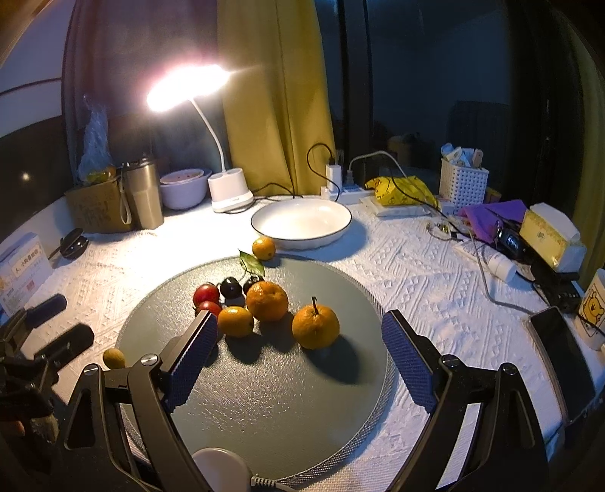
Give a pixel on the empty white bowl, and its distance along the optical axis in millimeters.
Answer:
(301, 223), 433 millimeters

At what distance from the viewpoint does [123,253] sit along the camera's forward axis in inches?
14.64

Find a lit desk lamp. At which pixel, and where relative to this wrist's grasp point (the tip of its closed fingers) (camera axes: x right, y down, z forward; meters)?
(227,193), offset (-0.177, -0.170, 0.412)

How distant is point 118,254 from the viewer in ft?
1.205

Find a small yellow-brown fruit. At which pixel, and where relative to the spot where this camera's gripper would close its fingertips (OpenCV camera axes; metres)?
(114, 358), offset (-0.190, 0.076, 0.031)

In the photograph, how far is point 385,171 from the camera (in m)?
0.498

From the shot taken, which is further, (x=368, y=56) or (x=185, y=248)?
(x=368, y=56)

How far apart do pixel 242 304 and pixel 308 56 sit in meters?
0.487

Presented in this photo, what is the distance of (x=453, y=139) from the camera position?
1.735 feet

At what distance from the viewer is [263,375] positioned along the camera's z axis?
18.5cm

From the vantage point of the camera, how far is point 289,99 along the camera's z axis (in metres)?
0.448

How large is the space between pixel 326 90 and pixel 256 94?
153mm

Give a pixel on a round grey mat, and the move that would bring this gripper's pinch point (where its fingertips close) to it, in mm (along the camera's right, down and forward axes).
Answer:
(272, 397), offset (-23, 89, 37)

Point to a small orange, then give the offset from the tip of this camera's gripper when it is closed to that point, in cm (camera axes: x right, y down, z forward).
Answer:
(264, 248), offset (-5.1, -3.6, 19.8)

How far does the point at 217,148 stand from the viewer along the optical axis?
1.664 feet

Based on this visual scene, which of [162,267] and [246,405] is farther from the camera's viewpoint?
[162,267]

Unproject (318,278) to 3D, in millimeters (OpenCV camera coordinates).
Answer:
(25, 39, 302)

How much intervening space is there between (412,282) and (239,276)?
0.765 feet

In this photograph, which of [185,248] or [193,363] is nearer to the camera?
[193,363]

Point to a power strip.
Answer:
(340, 189)

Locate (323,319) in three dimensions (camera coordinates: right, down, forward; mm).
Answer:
(21, 62, 195)

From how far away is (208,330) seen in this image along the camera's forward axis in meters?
0.095

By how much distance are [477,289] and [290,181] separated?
0.483 metres
